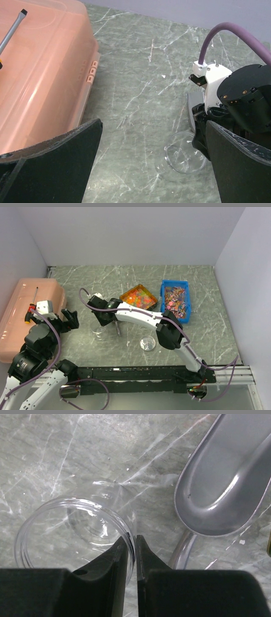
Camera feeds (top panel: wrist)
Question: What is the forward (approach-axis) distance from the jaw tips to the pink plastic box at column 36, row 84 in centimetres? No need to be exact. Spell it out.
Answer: nine centimetres

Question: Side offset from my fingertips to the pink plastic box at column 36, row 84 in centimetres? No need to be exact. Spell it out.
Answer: left: sixteen centimetres

